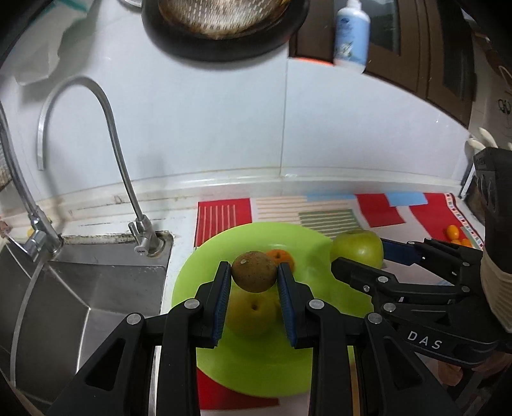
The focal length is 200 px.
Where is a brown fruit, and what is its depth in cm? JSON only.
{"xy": [253, 270], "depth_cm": 11.4}
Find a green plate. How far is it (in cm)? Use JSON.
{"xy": [264, 367], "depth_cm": 14.1}
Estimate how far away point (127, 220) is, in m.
0.313
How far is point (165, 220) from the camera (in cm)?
31.7
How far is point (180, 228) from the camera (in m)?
0.303
